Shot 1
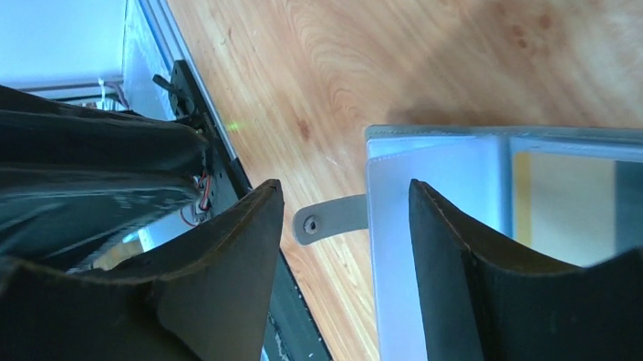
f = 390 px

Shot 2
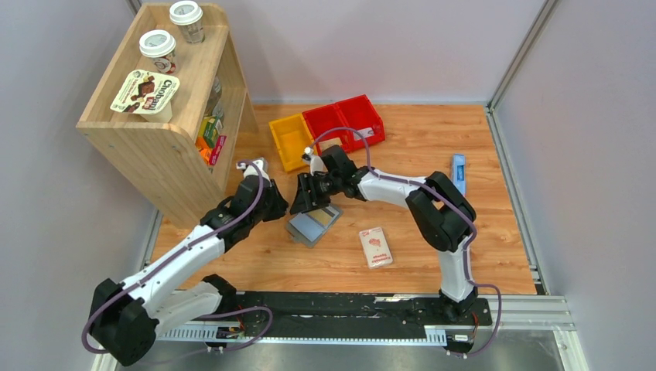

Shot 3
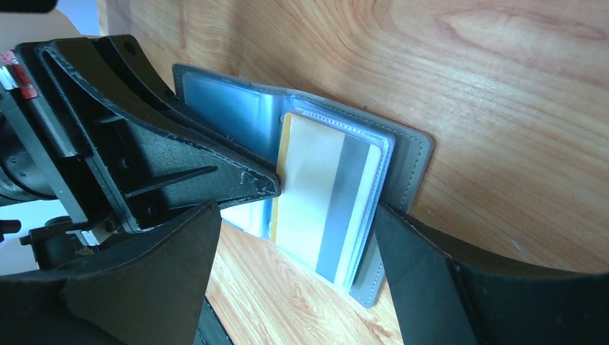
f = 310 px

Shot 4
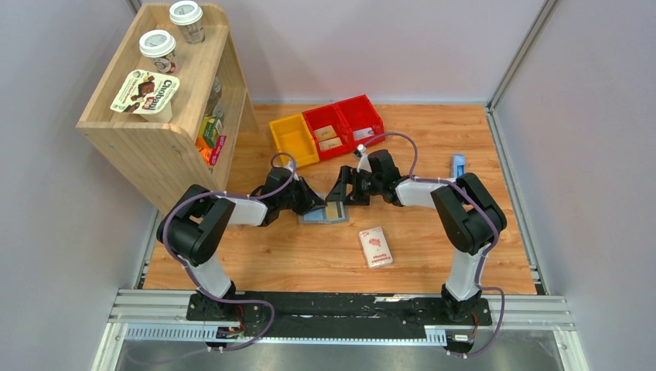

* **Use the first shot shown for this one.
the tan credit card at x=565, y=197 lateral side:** Right
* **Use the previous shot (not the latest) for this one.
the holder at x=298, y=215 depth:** 17.2cm
